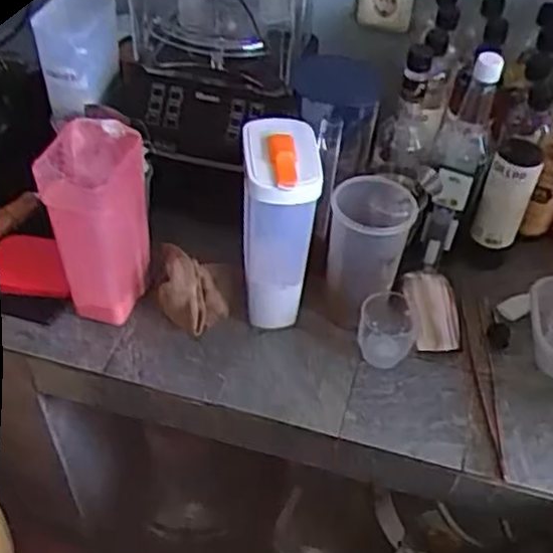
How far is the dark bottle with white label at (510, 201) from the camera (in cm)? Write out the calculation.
Edges: (525, 139), (488, 249)
True span ~ 15.7 cm
Apparent span = sqrt((525 - 488)**2 + (249 - 139)**2) = 116 px
Focal length ~ 730 px
Distance from the camera = focal length * true span / apparent span = 730 * 15.7 / 116 = 98.8 cm
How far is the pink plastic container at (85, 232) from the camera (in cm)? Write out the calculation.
Edges: (85, 117), (100, 322)
True span ~ 24.4 cm
Apparent span = sqrt((100 - 85)**2 + (322 - 117)**2) = 206 px
Distance from the camera = focal length * true span / apparent span = 730 * 24.4 / 206 = 86.5 cm
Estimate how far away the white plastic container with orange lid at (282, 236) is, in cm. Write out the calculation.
Edges: (280, 117), (281, 329)
True span ~ 25.5 cm
Apparent span = sqrt((281 - 280)**2 + (329 - 117)**2) = 212 px
Distance from the camera = focal length * true span / apparent span = 730 * 25.5 / 212 = 87.8 cm
